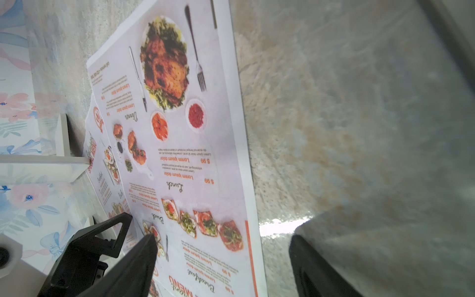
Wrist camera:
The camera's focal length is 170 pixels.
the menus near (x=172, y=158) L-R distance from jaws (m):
left: 0.050
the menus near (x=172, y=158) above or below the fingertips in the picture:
above
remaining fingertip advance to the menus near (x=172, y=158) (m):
0.065
